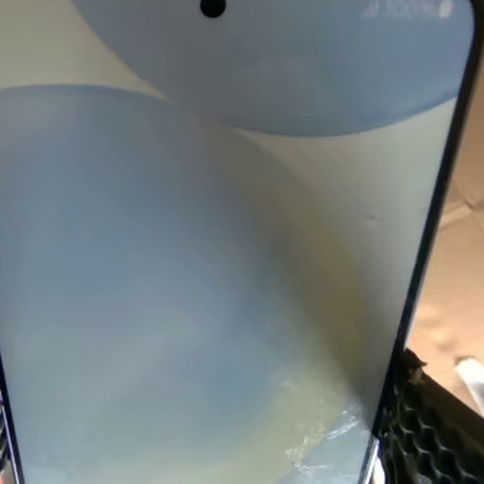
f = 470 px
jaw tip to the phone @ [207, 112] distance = 0.057 metres
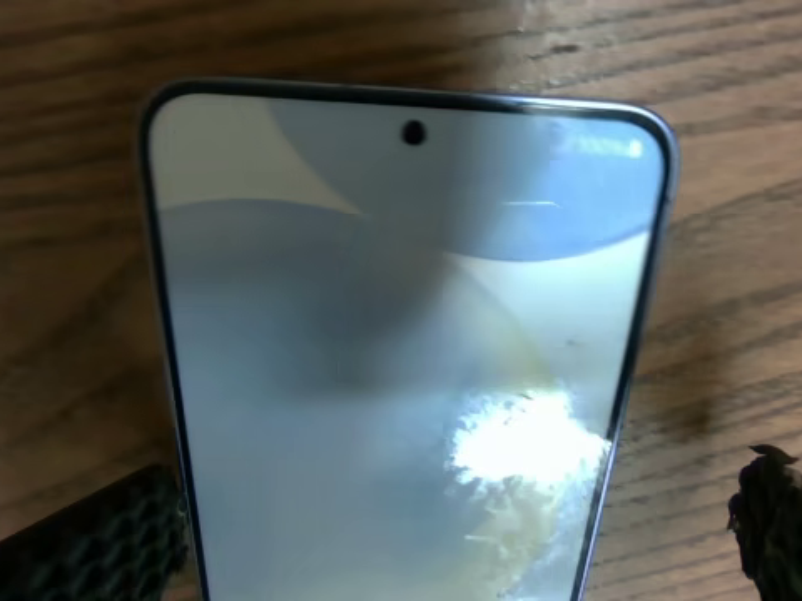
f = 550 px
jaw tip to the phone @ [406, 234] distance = 0.046 metres
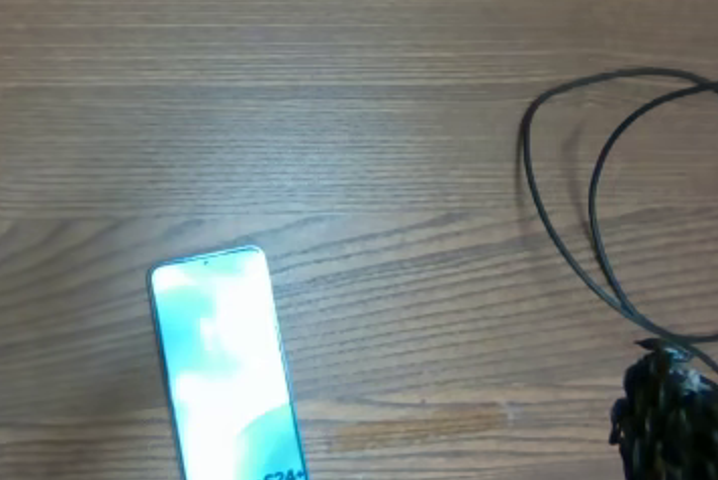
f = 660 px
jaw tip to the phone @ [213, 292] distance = 0.332 metres
